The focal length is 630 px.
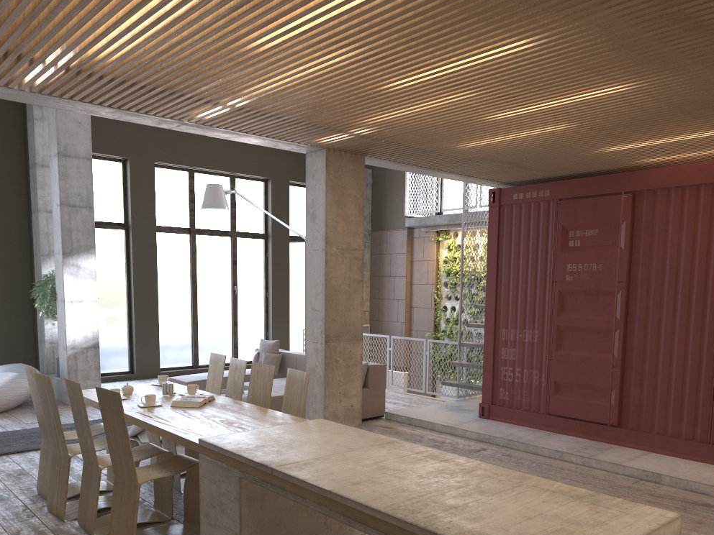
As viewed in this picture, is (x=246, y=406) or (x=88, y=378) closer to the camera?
(x=246, y=406)

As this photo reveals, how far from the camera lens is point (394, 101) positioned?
492 cm

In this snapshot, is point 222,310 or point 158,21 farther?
point 222,310

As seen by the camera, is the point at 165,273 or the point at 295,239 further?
the point at 295,239

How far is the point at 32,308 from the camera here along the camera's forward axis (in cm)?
1087

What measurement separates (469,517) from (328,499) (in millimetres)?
719

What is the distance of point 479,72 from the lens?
13.9 feet

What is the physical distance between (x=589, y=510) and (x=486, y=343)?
19.3 feet

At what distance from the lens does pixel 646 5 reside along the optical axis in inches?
128

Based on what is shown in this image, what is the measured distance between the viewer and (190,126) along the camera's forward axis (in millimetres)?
5677

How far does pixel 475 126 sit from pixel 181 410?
3430 mm

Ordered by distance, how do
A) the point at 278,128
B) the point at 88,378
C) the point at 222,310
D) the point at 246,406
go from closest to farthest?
the point at 246,406, the point at 278,128, the point at 88,378, the point at 222,310

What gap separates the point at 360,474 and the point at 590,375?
4994mm

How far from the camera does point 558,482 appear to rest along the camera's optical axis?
10.2 ft

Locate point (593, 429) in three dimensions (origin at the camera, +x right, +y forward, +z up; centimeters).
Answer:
(282, 732, -192)

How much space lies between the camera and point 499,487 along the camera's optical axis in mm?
3027

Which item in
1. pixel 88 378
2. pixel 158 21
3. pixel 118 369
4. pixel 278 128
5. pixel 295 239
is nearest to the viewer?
pixel 158 21

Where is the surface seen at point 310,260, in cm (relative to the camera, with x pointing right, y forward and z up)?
(-48, 667, 6)

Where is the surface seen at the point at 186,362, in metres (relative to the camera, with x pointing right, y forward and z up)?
(-3.63, 13.26, -2.00)

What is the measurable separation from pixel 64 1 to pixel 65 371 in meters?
7.65

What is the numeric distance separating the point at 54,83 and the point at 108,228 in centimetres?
818

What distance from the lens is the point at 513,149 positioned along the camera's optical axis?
21.3ft

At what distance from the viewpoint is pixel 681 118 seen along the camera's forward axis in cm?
526
